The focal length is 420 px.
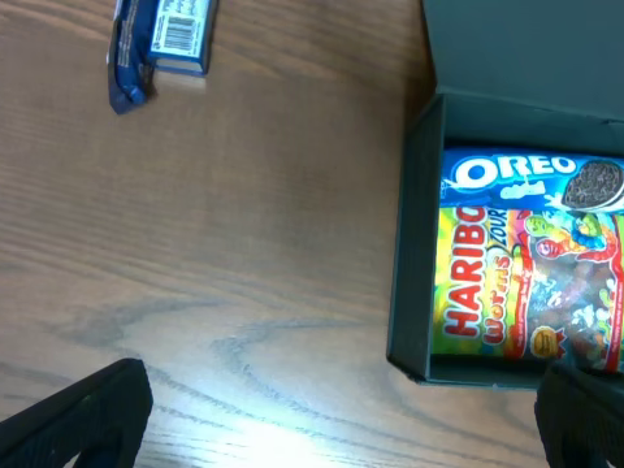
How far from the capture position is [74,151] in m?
0.325

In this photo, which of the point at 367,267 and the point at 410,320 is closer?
the point at 410,320

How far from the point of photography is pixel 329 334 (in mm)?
319

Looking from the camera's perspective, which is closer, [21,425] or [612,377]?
[21,425]

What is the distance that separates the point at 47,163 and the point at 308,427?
0.898 feet

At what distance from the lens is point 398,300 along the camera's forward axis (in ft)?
1.027

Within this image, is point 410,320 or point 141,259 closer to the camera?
point 410,320

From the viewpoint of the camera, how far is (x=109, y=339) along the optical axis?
310 mm

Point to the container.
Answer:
(545, 78)

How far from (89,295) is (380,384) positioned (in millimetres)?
223

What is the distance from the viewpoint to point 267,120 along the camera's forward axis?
1.105ft

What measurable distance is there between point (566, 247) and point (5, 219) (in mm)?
421

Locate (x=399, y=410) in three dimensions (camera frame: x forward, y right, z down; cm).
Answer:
(31.5, 6.7, 13.3)

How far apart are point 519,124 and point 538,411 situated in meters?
0.244

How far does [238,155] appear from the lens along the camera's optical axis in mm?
332

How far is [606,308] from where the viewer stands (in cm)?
30.6

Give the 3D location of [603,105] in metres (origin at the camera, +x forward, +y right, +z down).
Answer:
(0.272, 0.199, -0.087)

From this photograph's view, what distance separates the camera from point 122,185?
1.063 ft
